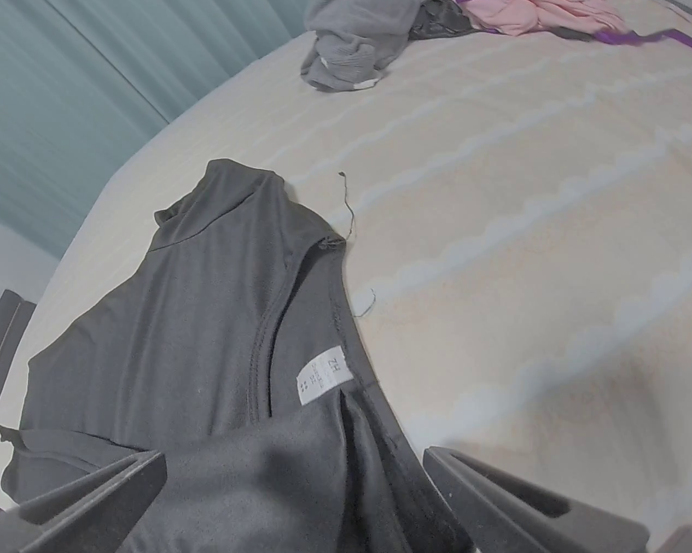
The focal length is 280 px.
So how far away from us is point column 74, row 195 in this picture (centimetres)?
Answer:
Looks like 137.0 centimetres.
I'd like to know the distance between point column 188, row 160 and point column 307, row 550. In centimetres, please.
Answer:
Straight line: 59.6 centimetres.
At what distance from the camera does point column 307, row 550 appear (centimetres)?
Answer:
The camera is 7.7 centimetres from point column 307, row 550.
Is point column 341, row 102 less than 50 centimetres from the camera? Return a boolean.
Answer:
True
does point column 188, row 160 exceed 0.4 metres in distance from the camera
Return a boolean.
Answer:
True
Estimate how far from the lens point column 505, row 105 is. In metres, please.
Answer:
The camera is 0.220 metres from point column 505, row 105.
